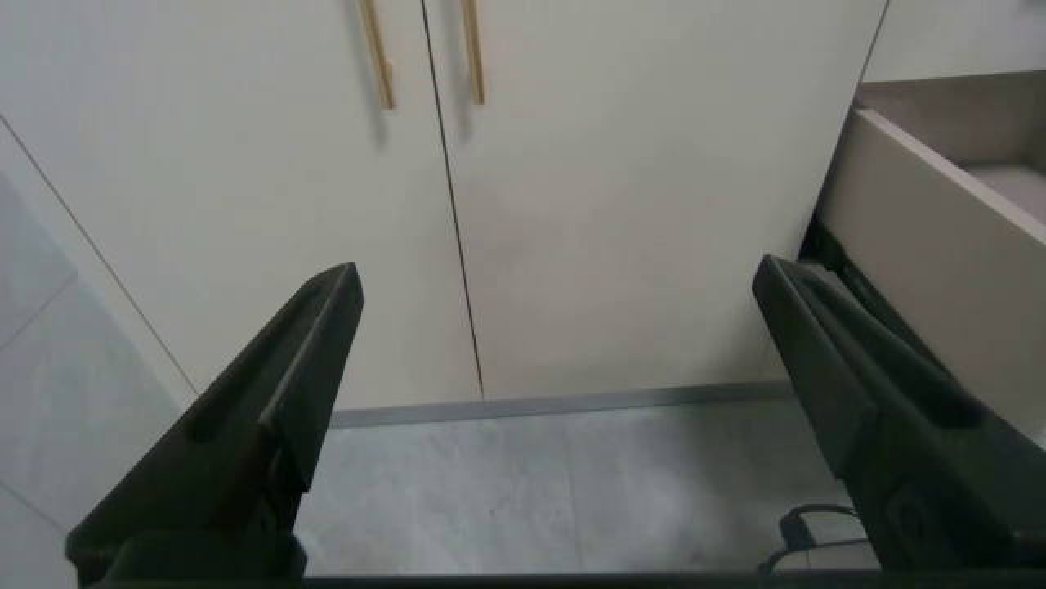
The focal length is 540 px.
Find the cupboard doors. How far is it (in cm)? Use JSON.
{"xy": [621, 195], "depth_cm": 55.9}
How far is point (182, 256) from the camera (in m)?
0.569
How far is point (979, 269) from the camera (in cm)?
41.8
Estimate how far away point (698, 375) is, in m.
0.764
